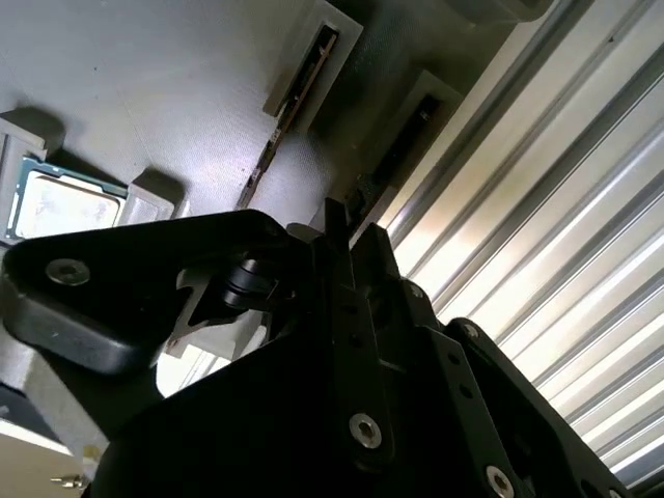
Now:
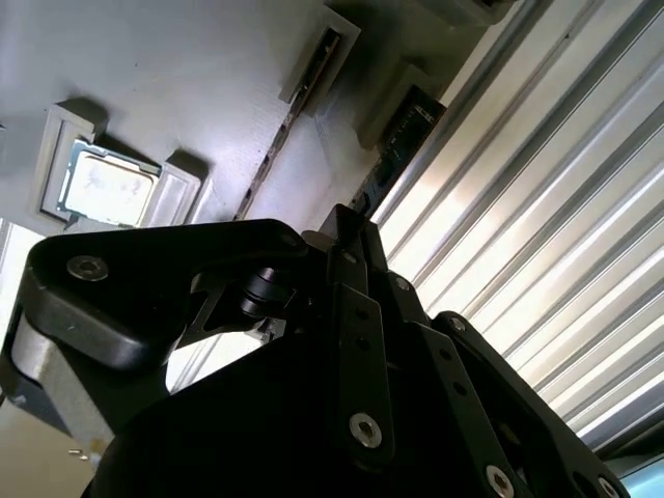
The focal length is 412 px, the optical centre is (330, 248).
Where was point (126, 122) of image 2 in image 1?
[85, 136]
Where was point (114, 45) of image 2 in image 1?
[68, 45]
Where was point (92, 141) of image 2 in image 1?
[44, 159]
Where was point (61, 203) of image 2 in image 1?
[11, 230]
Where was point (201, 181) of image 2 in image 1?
[175, 205]
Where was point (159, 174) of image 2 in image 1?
[126, 197]
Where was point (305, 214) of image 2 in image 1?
hidden
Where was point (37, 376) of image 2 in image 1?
on the gripper
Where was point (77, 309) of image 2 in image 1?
on the gripper
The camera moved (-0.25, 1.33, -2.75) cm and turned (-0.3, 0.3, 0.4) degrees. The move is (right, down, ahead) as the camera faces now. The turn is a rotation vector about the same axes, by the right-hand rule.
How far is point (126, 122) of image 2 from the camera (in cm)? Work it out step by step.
Same point in image 1: (85, 136)
Lens distortion: small
With the camera's turn undone = (85, 136) rotated by (0.3, -0.3, -0.4) degrees = (81, 135)
Disparity in x = 81 - 126 = -45 px
Pixels from centre = 81 - 330 = -249 px
Depth = (focal length × move right - pixels from centre × move ahead) / disparity = (412 × (-0.25) - (-249) × (-2.75)) / (-45) = (-103 - 684.75) / (-45) = -787.75 / (-45) = 17.5 cm
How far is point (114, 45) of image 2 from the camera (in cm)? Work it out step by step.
Same point in image 1: (68, 45)
Lens distortion: small
With the camera's turn undone = (68, 45) rotated by (0.3, -0.3, -0.4) degrees = (63, 43)
Disparity in x = 63 - 114 = -51 px
Pixels from centre = 63 - 330 = -267 px
Depth = (focal length × move right - pixels from centre × move ahead) / disparity = (412 × (-0.25) - (-267) × (-2.75)) / (-51) = (-103 - 734.25) / (-51) = -837.25 / (-51) = 16.4 cm
